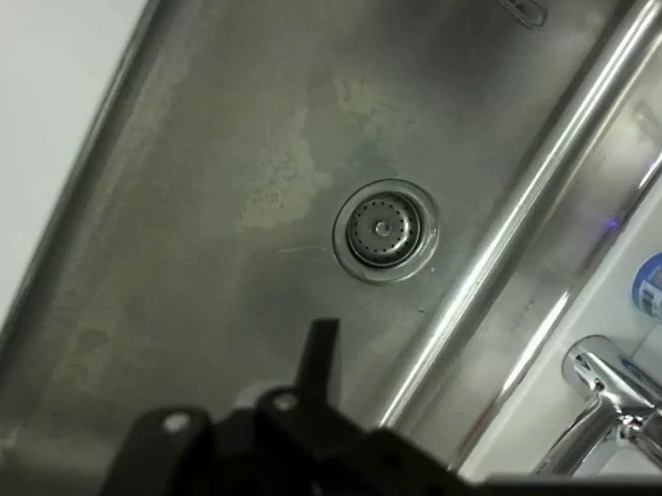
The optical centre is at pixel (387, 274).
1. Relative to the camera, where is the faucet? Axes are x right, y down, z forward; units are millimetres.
[200, 120, 510]
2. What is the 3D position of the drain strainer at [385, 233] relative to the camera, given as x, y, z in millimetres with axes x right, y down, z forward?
[-4, -45, 662]
